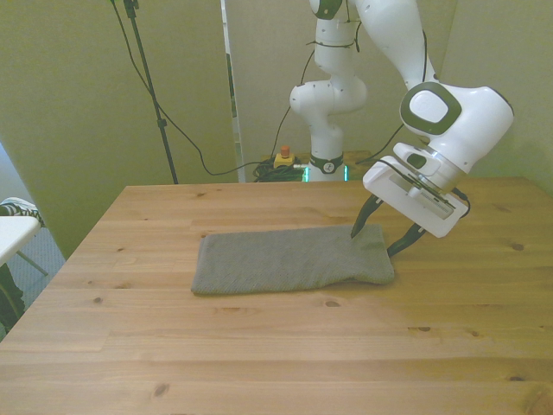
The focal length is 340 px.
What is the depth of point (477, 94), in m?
0.57
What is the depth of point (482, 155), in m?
0.58
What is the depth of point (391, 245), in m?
0.70
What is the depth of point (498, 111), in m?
0.55
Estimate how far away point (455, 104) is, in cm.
57.3
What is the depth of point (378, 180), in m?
0.62
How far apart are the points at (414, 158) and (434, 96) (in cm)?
11.2
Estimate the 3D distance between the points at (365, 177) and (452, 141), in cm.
15.6
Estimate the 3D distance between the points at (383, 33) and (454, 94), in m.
0.20
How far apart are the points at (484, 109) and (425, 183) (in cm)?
14.8
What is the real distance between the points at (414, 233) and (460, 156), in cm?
17.0
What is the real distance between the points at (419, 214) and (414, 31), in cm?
36.6
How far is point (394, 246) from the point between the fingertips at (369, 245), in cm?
4.9
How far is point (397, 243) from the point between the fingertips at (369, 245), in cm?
5.6
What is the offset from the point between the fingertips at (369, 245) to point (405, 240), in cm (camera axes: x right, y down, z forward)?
6.6, -1.1, -2.1
